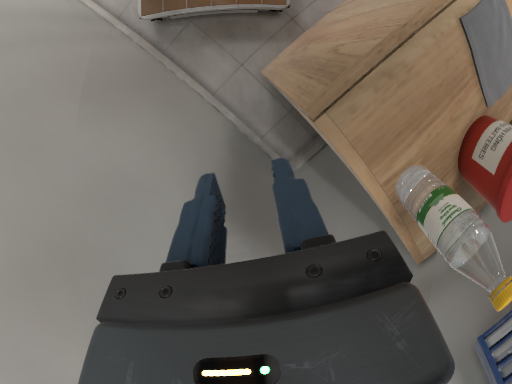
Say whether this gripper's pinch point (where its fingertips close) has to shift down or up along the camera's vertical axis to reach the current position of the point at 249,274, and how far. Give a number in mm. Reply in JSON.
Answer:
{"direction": "down", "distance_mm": 28}

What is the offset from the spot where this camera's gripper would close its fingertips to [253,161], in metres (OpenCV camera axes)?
(-0.003, -0.100, 0.655)

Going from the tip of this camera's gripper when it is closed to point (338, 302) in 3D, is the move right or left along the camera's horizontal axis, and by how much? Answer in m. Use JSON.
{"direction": "right", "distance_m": 0.026}

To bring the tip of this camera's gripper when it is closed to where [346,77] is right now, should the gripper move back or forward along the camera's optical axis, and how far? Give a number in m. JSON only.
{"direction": "forward", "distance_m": 0.064}

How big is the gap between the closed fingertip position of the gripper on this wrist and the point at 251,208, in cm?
40.1

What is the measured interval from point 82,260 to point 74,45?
1.800ft

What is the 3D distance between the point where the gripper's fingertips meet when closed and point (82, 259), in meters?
0.182

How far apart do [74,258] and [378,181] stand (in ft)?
1.206

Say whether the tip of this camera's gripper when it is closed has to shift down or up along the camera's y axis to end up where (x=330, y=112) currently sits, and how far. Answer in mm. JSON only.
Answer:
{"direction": "up", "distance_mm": 81}

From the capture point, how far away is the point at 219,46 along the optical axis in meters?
0.844

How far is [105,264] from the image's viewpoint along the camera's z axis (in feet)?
0.656

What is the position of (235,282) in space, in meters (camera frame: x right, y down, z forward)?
(-0.006, 0.025, 0.061)

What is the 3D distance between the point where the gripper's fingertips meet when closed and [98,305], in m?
0.178

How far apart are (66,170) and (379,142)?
15.22 inches

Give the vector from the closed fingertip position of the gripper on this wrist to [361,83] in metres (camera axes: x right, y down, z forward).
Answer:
(0.120, -0.113, 0.066)

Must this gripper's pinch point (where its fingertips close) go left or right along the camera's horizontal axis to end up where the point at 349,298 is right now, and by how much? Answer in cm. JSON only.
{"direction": "right", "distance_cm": 2.9}

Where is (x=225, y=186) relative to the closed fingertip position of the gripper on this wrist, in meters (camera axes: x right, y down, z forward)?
(-0.063, -0.007, 0.372)

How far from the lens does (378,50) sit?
199 mm

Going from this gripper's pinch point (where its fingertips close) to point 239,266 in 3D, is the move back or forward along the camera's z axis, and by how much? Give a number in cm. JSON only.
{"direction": "back", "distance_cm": 8.7}

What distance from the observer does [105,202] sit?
24.8cm
